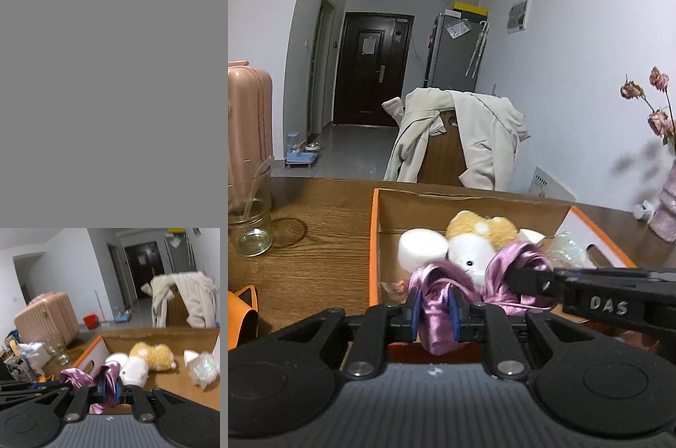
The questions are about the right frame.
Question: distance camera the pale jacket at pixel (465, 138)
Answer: Approx. 99.5 cm

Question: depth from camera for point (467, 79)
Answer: Approx. 259.8 cm

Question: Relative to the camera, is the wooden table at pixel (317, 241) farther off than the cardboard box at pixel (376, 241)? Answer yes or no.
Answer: Yes

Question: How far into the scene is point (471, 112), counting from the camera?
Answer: Approx. 97.3 cm

